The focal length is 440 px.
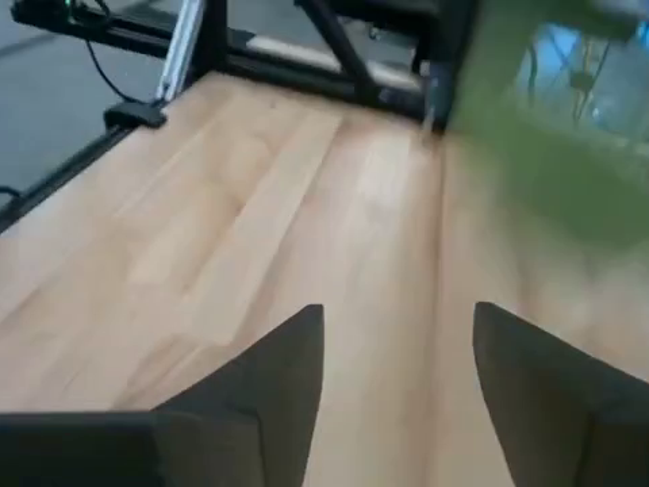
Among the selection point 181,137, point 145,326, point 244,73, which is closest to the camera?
point 145,326

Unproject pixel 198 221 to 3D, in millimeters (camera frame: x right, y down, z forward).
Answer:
(-106, -19, 385)

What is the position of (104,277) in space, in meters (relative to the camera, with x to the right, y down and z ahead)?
(-0.156, 0.025, 0.327)

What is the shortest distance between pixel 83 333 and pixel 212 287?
8.5 centimetres

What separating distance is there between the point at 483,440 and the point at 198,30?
542 millimetres

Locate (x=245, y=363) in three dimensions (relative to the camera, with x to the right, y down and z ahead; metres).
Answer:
(-0.013, 0.020, 0.073)

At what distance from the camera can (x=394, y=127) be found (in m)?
0.571

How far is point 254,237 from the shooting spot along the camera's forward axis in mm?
379

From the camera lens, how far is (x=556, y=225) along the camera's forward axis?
1.496 feet

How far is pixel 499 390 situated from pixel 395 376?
0.214m

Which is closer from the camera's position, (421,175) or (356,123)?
(421,175)

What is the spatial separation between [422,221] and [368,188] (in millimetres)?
68

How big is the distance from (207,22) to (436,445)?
0.551m

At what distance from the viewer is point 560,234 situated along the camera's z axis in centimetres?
44.4

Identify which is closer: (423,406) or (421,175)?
(423,406)

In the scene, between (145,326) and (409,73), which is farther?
(409,73)

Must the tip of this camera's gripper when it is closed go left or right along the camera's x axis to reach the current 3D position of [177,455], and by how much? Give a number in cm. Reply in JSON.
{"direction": "left", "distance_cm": 3.2}

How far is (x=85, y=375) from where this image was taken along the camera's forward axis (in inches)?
10.67

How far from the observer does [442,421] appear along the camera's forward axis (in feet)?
0.898

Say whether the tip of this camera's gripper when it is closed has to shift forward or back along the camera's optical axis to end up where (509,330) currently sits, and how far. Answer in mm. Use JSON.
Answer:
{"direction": "back", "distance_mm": 22}

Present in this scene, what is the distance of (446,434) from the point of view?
267 millimetres

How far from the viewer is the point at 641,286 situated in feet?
1.309

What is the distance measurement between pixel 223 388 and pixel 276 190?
0.377m

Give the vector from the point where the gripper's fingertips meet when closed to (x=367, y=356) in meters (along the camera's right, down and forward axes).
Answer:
(0.009, 0.058, 0.195)

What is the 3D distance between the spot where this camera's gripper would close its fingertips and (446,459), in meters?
0.191

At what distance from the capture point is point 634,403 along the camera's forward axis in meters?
0.058

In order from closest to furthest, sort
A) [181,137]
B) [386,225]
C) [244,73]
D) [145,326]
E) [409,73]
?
[145,326], [386,225], [181,137], [244,73], [409,73]
